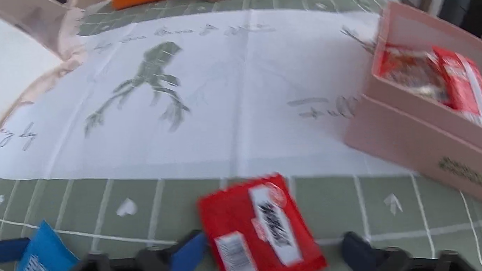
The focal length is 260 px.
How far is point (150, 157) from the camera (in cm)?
19.8
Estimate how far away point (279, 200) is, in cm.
15.4
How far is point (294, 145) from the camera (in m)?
0.20
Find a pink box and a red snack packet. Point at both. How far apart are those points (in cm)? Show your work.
Pink box: pixel (396, 125), depth ≈ 16.6 cm
Red snack packet: pixel (261, 241), depth ≈ 14.6 cm
Offset across the image ≈ 11.7 cm
Depth offset = 16.6 - 14.6 = 2.0 cm
Straight-line distance = √(offset across the image² + depth offset²) = √(11.7² + 2.0²) = 11.9 cm
